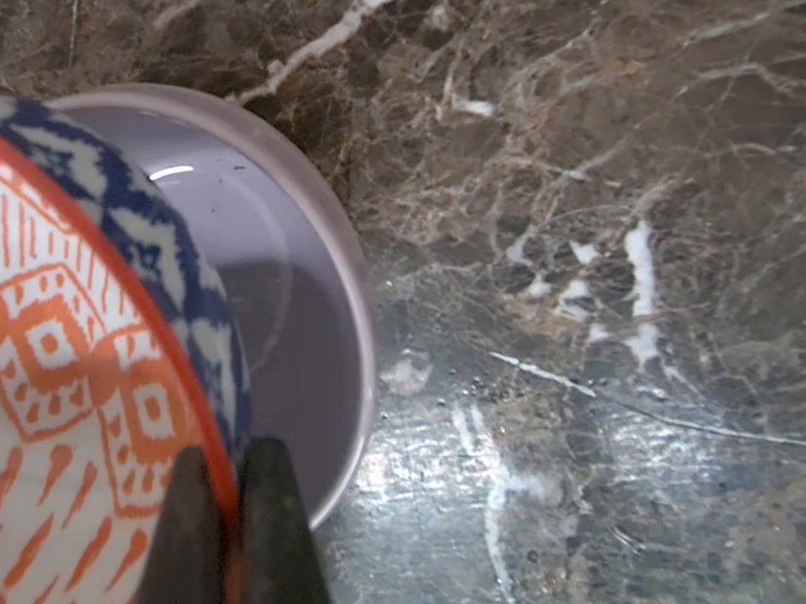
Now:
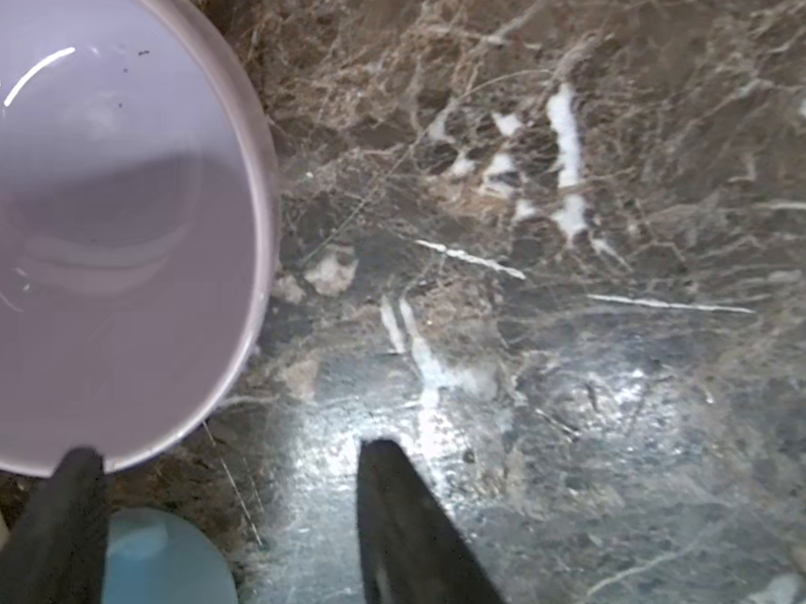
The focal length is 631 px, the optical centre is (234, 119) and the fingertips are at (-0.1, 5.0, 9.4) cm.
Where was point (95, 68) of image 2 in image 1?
[190, 180]
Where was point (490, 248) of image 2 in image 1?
[562, 366]
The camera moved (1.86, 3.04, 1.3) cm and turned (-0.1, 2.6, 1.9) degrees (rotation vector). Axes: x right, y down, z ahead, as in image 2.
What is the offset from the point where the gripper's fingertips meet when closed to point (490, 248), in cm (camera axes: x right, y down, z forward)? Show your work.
Match in image 1: (562, 366)
Lens distortion: small, but non-square pixels can throw off triangulation
Depth ≈ 17.6 cm
Right of the camera ≈ 7.2 cm
Down from the camera ≈ 3.4 cm
From the fingertips = (right, down, depth) - fingertips = (7.2, 3.4, 17.6) - (-0.1, 5.0, 9.4) = (7.3, -1.6, 8.2) cm
Would closing now pinch that exact spot? no
